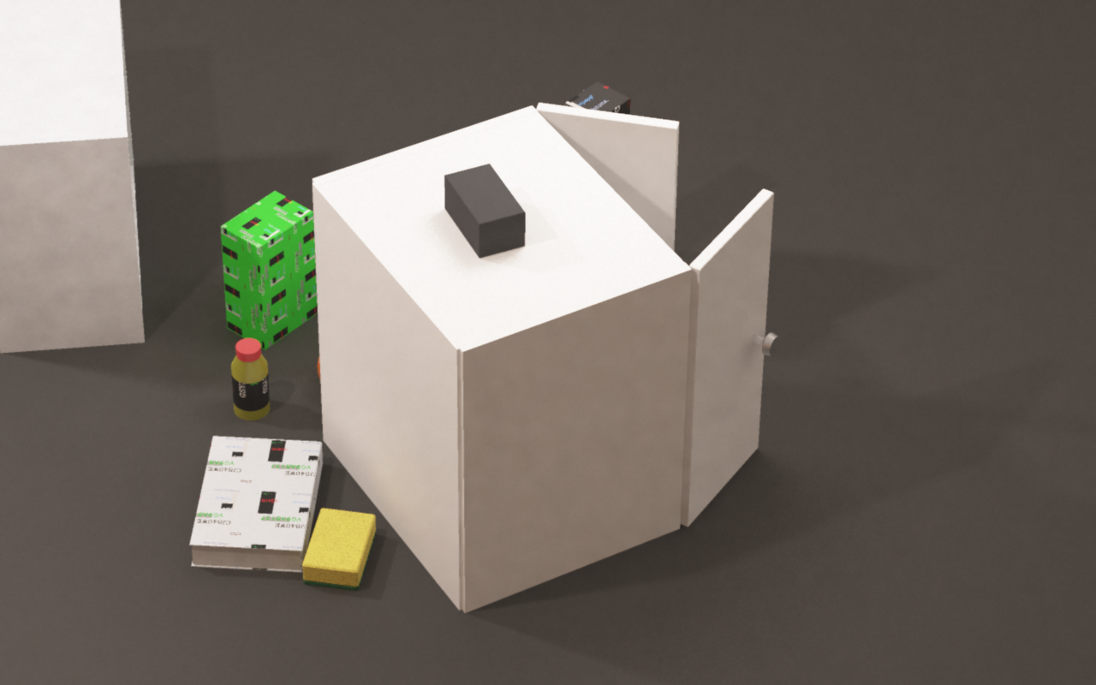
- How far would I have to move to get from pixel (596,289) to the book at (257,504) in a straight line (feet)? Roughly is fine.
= 2
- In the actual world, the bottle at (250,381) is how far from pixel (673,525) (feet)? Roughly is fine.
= 2
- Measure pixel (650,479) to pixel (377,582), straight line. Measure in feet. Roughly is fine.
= 1
